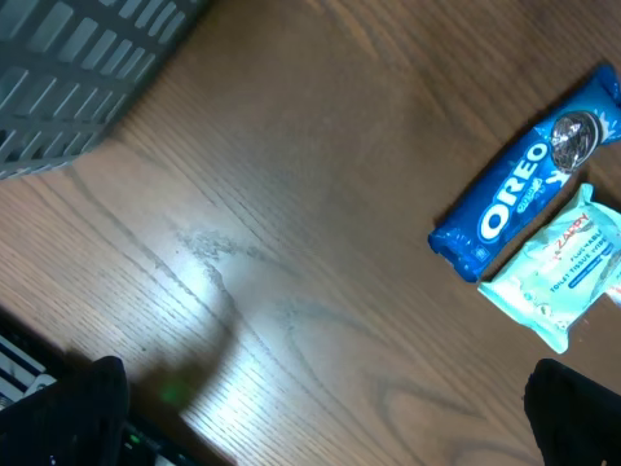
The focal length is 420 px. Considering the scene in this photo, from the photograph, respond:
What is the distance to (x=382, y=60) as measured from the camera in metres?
0.342

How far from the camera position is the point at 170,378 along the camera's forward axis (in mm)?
392

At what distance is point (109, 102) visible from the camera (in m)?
0.299

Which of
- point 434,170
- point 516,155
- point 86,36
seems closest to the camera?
point 86,36

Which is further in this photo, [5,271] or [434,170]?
[5,271]

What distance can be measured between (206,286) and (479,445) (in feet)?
0.967

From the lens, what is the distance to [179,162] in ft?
1.189

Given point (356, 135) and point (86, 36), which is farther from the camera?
point (356, 135)

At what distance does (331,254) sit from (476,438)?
223 millimetres

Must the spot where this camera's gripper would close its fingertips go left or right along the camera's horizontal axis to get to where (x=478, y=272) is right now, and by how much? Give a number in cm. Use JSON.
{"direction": "right", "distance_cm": 13.8}

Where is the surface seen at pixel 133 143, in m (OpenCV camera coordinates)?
(-0.150, -0.077, 0.362)

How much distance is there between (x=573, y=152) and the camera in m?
0.319

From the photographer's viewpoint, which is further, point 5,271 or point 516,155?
point 5,271

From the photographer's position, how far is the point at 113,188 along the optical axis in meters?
0.368

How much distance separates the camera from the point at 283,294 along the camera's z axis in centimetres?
37.5

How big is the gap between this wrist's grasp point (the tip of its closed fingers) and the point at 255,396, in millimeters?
322

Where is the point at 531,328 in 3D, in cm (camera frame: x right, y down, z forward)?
(19.8, 8.5, 36.9)

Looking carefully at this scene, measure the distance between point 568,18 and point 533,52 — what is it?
3.7cm

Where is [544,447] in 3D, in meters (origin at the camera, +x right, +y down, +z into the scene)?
(0.050, 0.046, 0.088)

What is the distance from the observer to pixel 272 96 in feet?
1.151

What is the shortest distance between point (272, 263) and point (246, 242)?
1.14 inches

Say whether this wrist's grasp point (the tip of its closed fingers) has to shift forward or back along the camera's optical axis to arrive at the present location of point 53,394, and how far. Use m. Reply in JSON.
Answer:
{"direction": "back", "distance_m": 0.019}

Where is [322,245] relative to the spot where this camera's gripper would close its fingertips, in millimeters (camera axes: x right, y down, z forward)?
(9, -23, 272)

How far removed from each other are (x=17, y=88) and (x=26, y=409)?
0.185m

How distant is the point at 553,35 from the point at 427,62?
0.104 meters

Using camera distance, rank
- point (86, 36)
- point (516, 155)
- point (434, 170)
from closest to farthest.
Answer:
point (86, 36), point (516, 155), point (434, 170)

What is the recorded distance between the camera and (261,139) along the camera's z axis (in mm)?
356
